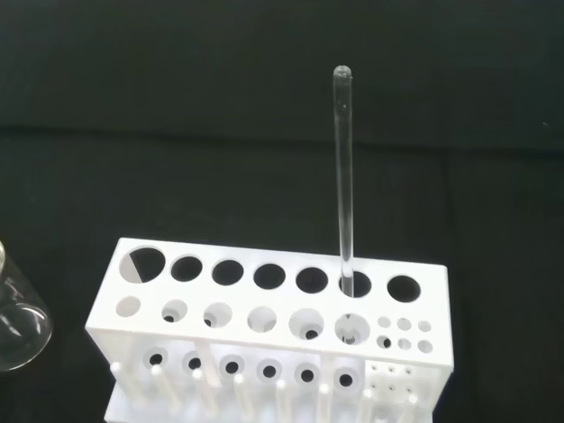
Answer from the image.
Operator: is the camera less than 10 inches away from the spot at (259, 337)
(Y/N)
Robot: N.
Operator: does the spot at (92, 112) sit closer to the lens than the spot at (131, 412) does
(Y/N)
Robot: N.
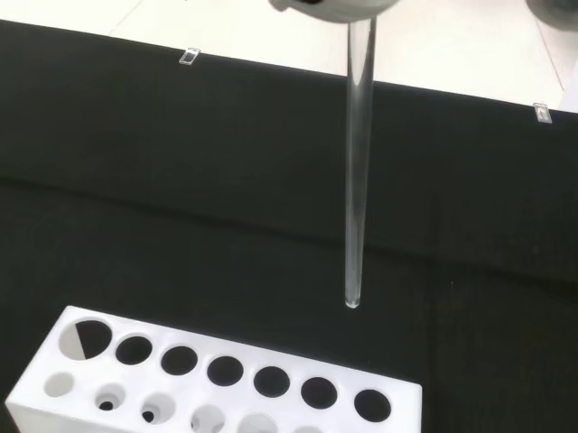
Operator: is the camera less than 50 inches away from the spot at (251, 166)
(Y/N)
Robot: Y.
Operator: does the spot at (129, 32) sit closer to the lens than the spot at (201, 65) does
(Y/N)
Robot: N.
